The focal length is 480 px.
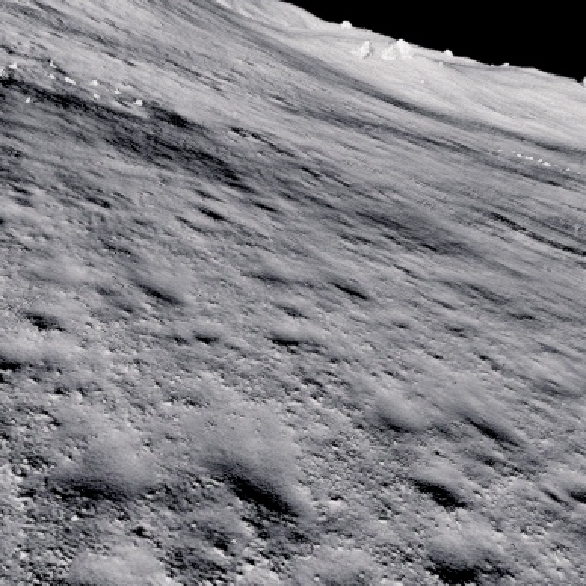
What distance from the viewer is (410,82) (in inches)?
2869

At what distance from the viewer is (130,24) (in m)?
36.0

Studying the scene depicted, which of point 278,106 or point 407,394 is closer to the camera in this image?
point 407,394

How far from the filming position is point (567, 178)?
35377 millimetres

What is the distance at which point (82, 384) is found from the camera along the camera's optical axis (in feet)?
19.4

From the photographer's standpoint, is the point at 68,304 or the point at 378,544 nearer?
the point at 378,544

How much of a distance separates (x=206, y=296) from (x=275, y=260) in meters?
2.53

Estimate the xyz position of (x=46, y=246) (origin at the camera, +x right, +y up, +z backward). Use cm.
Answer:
(-436, 79, -844)

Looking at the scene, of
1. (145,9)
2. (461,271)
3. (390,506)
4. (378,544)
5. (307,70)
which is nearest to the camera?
(378,544)

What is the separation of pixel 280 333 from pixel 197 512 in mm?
3791

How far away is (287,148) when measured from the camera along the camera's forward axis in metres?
20.1

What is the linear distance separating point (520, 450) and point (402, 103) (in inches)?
2151

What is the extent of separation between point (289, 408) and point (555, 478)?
3.99 metres

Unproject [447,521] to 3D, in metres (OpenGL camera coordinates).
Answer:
(1.84, -2.75, -5.66)

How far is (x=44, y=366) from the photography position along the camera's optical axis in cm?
598

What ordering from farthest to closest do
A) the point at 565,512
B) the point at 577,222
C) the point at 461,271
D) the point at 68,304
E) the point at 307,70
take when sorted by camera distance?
the point at 307,70
the point at 577,222
the point at 461,271
the point at 68,304
the point at 565,512

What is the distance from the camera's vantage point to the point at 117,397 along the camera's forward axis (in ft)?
19.2

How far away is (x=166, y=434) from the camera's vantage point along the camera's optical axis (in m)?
5.60

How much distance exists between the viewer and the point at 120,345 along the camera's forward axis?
22.1ft

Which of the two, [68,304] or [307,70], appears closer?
[68,304]

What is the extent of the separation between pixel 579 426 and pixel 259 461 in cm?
593

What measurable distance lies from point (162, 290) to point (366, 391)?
3824mm

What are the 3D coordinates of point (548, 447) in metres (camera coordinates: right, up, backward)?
(3.98, -2.44, -7.52)
